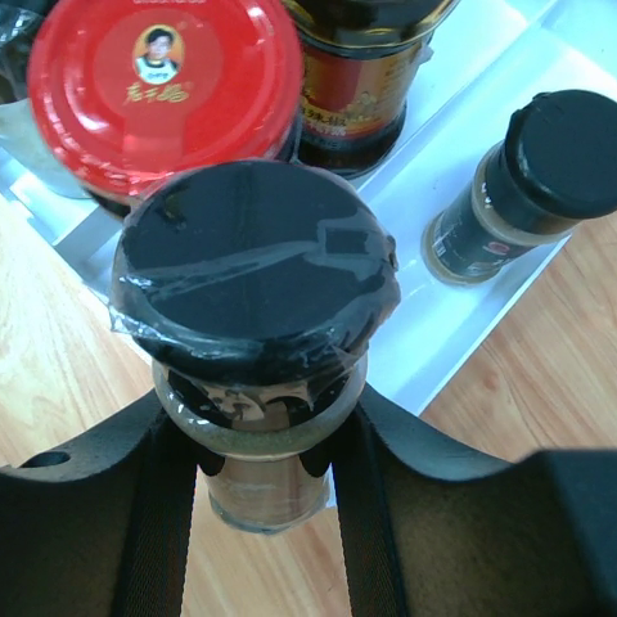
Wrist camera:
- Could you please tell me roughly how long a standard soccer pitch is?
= About 105 meters.
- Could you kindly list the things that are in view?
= There are black gripper fingers, several capped jars and bottles, a white tray and a wood-grain surface.
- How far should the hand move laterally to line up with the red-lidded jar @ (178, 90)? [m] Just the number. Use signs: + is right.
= -0.020
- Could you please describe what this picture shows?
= A black gripper is holding a container above a white tray of jars and bottles on a wood-grain surface.
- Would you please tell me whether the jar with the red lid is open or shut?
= The jar with the red lid is shut.
